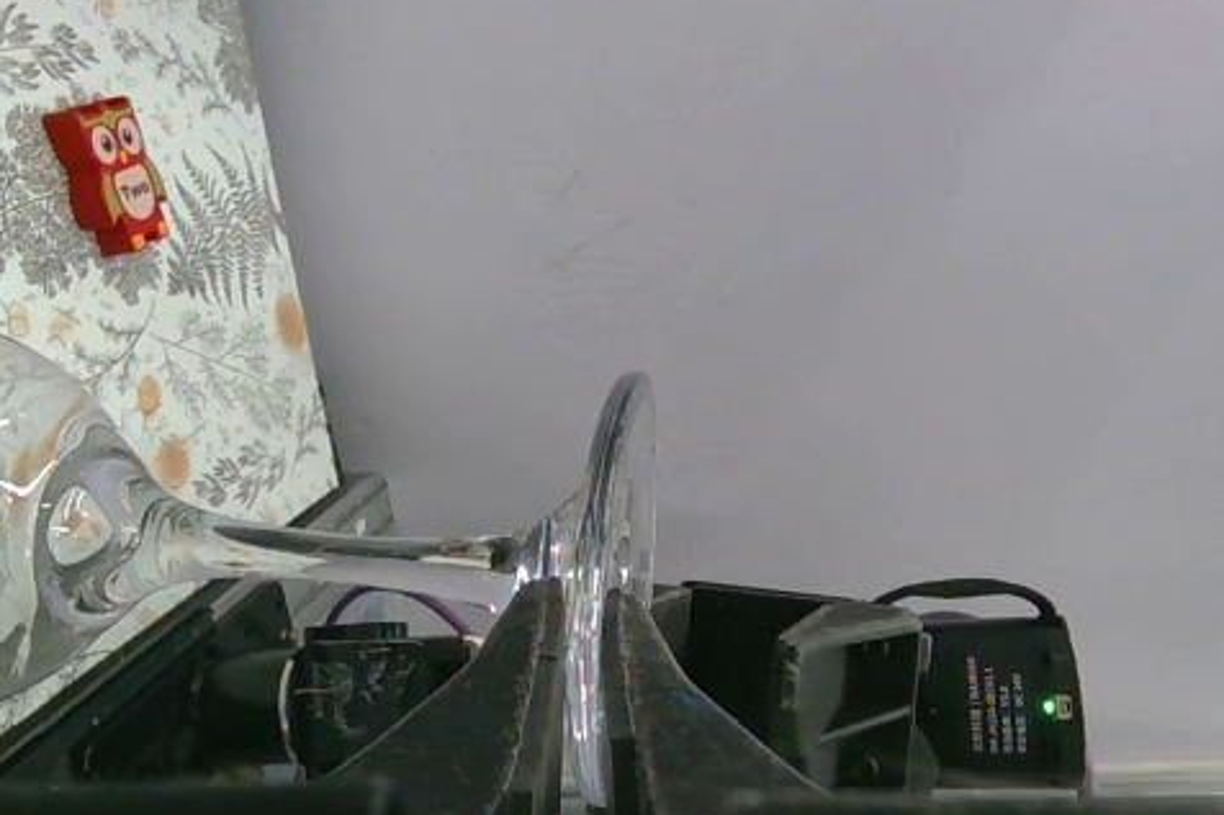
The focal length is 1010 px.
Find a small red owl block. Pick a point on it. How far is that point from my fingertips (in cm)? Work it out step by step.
Where the fingertips would meet: pixel (585, 609), depth: about 14.9 cm
Small red owl block: pixel (96, 137), depth: about 47.4 cm
Ahead = object depth - fingertip depth = 47.4 - 14.9 = 32.5 cm
Right of the fingertips: about -23.5 cm
Down from the fingertips: about -18.4 cm
Distance = sqrt(ahead^2 + right^2 + down^2) = sqrt(32.5^2 + (-23.5)^2 + (-18.4)^2) = 44.1 cm
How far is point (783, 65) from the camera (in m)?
0.64
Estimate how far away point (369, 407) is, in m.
0.79
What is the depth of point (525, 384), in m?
0.76
